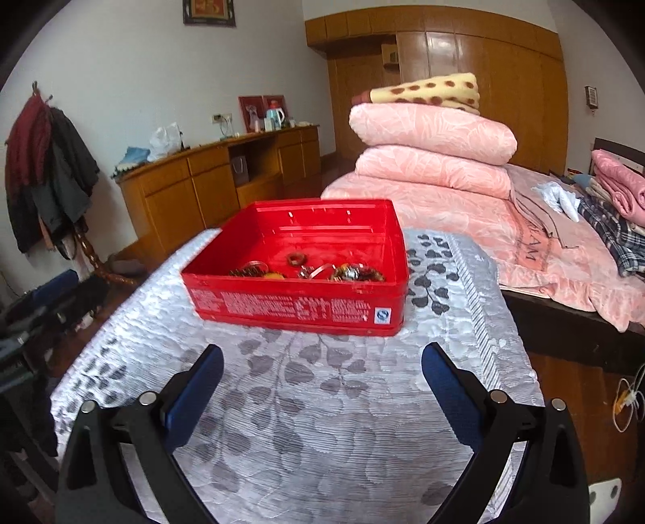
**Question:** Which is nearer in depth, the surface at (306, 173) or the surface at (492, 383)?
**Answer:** The surface at (492, 383).

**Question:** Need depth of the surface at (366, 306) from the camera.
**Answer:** 22.4 cm.

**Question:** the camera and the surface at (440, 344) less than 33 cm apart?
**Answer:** Yes.

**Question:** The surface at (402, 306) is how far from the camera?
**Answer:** 22.5 cm.

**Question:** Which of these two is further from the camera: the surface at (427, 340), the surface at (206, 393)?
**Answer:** The surface at (427, 340).

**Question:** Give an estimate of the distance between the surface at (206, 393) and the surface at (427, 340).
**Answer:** 21.3 cm.

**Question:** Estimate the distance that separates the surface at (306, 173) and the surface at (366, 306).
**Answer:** 272.2 cm.

